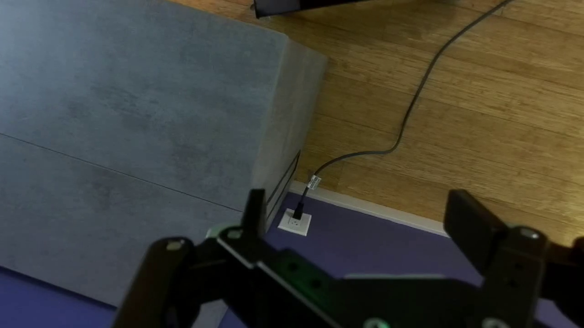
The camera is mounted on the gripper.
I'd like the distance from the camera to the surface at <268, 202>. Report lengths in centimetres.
It's about 67.0 cm away.
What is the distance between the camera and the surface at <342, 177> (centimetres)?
That's 119.1 cm.
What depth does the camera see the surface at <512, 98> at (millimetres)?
It's roughly 1056 mm from the lens.
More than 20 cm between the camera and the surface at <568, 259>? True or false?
False.
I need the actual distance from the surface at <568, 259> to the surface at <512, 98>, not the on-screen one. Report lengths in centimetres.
It comes to 114.4 cm.
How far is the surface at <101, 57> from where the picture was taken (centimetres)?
It's roughly 39.3 cm from the lens.
